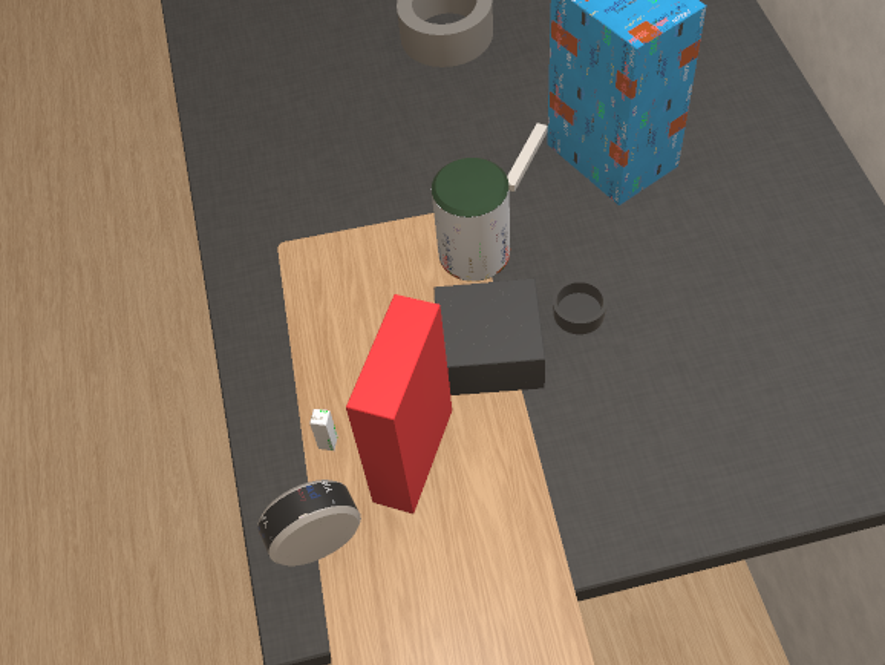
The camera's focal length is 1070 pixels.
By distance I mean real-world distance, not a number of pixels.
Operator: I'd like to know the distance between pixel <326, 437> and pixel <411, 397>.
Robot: 6 inches
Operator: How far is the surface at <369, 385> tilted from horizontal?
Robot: 0 deg
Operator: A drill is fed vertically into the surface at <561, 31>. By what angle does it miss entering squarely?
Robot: 90 deg
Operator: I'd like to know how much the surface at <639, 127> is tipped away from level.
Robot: 90 deg
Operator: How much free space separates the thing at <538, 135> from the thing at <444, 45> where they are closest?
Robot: 5 inches
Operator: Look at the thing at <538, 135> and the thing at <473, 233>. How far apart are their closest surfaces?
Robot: 2 inches
